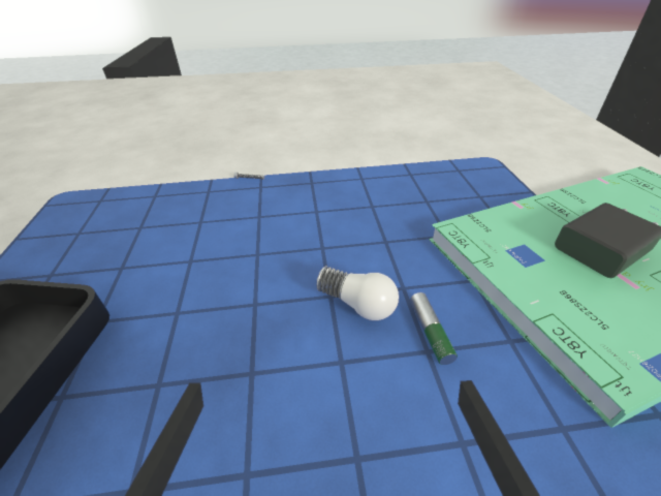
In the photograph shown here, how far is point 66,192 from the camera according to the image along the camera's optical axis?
33.9 centimetres

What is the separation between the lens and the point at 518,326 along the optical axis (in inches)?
8.20

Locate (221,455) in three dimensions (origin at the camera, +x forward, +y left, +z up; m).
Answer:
(0.161, 0.049, -0.093)

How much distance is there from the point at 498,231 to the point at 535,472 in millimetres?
151

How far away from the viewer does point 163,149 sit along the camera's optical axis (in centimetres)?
40.8

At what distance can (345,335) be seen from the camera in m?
0.208

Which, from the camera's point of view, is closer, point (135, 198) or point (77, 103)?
point (135, 198)

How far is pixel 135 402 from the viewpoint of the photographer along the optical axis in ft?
0.593

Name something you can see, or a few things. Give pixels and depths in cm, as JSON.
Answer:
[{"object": "book", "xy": [568, 295], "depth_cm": 20.8}, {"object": "battery", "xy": [433, 330], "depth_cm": 19.8}, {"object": "bulb", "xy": [360, 291], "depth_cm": 20.2}, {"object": "bolt", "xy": [247, 176], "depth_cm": 34.7}, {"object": "plug", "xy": [608, 239], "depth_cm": 21.4}]

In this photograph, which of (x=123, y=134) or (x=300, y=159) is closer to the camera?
(x=300, y=159)

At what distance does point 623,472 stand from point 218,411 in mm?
182

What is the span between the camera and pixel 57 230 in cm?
29.3

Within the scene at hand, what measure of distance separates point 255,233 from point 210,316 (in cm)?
8.5

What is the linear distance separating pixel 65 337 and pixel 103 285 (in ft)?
0.200

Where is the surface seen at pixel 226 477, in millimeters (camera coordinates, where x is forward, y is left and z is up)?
(154, 45, -99)

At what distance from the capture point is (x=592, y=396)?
0.569 feet

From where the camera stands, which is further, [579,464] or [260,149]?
[260,149]

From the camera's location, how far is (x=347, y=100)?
51.6 cm
